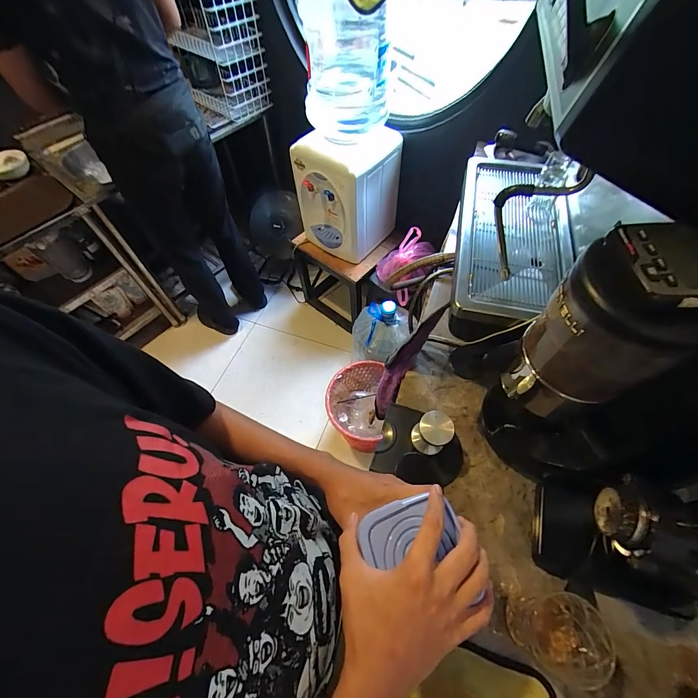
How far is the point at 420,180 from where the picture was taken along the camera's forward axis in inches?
53.17

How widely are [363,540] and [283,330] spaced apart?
158.1 cm

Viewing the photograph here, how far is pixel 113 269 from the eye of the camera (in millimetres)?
1463

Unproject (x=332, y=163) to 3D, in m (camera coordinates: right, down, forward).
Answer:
(-0.054, -0.602, 1.080)

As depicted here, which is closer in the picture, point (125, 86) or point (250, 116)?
point (125, 86)

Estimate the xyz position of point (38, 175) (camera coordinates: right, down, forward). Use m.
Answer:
(-1.115, -0.623, 1.196)

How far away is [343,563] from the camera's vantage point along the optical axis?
310 mm

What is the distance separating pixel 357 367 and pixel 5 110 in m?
1.486

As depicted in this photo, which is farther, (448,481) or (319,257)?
(319,257)

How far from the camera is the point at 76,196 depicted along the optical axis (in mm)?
1180

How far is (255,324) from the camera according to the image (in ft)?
6.058

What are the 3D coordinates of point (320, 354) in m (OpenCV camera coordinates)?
(-0.154, 0.032, 1.777)

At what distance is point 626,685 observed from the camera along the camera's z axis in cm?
41.6

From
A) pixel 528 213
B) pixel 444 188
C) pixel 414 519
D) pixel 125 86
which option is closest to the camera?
pixel 414 519

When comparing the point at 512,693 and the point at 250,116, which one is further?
the point at 250,116

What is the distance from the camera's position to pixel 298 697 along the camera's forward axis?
25.0cm

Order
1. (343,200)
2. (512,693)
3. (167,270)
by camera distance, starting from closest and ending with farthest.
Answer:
(512,693)
(343,200)
(167,270)

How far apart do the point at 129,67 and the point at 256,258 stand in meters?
1.209

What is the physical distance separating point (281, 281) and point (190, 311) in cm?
53.9

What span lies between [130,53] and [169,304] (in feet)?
3.696

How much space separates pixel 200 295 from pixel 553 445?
1655mm

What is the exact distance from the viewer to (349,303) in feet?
6.417

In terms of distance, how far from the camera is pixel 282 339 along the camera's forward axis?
5.938ft
